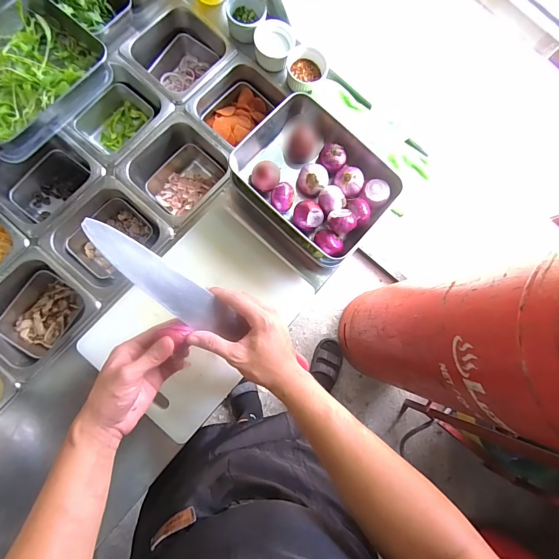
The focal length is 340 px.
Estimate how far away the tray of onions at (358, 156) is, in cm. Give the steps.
Endpoints: (255, 128), (369, 229)
True size ≈ 26.2 cm
Apparent size = √((369 - 255)² + (229 - 128)²) = 152 px
Distance = focal length · true size / apparent size = 340 · 26.2 / 152 = 58.6 cm
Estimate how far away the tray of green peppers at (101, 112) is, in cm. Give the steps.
Endpoints: (147, 82), (87, 151)
True size ≈ 18.2 cm
Apparent size = √((147 - 87)² + (151 - 82)²) = 91 px
Distance = focal length · true size / apparent size = 340 · 18.2 / 91 = 68.0 cm
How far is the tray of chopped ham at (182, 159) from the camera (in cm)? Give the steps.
Endpoints: (205, 135), (143, 200)
True size ≈ 17.8 cm
Apparent size = √((205 - 143)² + (200 - 135)²) = 90 px
Distance = focal length · true size / apparent size = 340 · 17.8 / 90 = 67.2 cm
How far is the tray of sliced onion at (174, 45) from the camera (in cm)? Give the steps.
Endpoints: (149, 25), (207, 82)
True size ≈ 16.7 cm
Apparent size = √((207 - 149)² + (82 - 25)²) = 81 px
Distance = focal length · true size / apparent size = 340 · 16.7 / 81 = 70.1 cm
